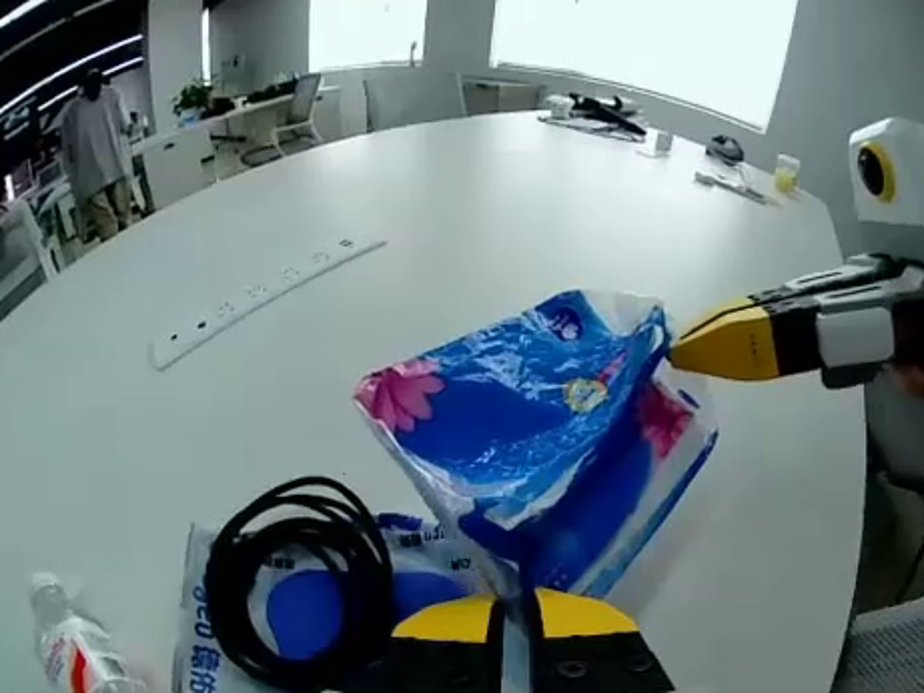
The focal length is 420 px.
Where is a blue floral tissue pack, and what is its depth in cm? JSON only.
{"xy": [546, 431], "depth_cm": 14.6}
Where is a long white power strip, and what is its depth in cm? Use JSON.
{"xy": [309, 265], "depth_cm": 40.9}
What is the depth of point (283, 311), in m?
0.351
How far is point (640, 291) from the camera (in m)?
0.435
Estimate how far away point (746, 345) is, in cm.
14.4
